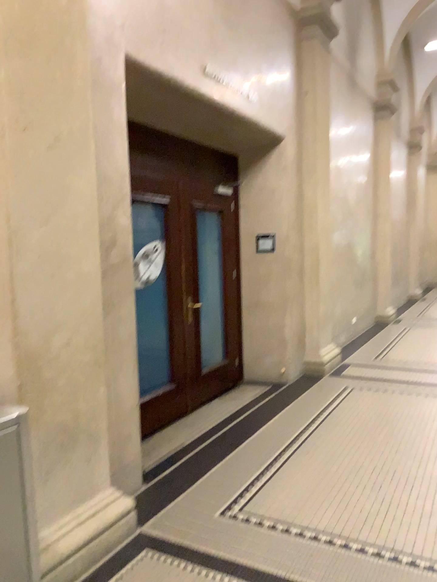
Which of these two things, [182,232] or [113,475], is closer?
[113,475]

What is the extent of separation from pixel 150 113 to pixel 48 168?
1.78 meters

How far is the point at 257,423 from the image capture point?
4281 millimetres

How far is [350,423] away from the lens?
419 centimetres

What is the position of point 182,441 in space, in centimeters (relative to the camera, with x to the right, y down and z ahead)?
(-30, 121, 389)

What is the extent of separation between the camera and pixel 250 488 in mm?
3090

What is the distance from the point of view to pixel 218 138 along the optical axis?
15.5ft

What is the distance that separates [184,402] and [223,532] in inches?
79.9

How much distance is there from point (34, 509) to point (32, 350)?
0.68m

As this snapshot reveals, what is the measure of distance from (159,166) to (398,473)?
303 centimetres

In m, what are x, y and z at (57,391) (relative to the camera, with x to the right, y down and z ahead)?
(-0.76, 0.48, 2.29)

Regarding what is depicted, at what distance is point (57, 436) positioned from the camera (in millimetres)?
2297

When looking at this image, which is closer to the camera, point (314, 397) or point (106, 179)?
point (106, 179)

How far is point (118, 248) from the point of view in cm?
295

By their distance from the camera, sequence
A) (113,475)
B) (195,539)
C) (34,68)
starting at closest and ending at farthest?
1. (34,68)
2. (195,539)
3. (113,475)

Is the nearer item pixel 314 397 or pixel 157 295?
pixel 157 295

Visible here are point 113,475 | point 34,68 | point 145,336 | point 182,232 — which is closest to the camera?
point 34,68

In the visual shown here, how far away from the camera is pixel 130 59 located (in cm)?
302

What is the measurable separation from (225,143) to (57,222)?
300 cm

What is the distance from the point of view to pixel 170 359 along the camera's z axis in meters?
4.41

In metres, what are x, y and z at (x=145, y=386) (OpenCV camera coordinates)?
(-0.62, 0.82, 4.09)

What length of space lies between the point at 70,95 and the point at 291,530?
2500mm

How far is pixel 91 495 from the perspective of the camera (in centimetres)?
250
